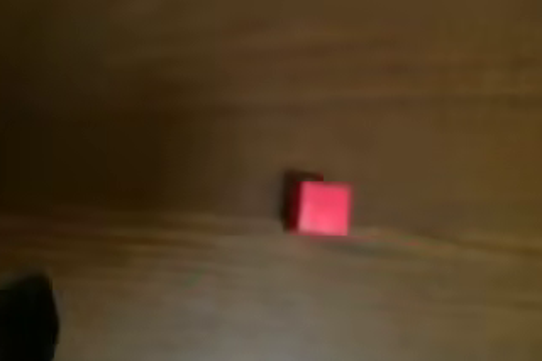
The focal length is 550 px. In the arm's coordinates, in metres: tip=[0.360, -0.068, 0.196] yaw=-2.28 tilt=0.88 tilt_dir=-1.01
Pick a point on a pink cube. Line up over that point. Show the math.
Pink cube: pixel (320, 211)
Spot straight below the gripper: (196, 309)
Offset right in the picture ~ 0.057 m
Offset up in the picture ~ 0.052 m
Picture right, in the arm's axes = (cos(yaw), sin(yaw)) = (cos(-2.28), sin(-2.28)) = (-0.651, -0.759)
Picture up, in the arm's axes = (-sin(yaw), cos(yaw)) = (0.759, -0.651)
Move = offset right * picture right + offset up * picture up = 0.057 * (-0.651, -0.759) + 0.052 * (0.759, -0.651) = (0.002, -0.077) m
Target = tip + move = (0.360, -0.068) + (0.002, -0.077) = (0.362, -0.145) m
Distance to move = sqrt(0.002**2 + (-0.077)**2) = 0.077 m
Lined up before the move (within 0.02 m)? 0.077 >= 0.02, so no
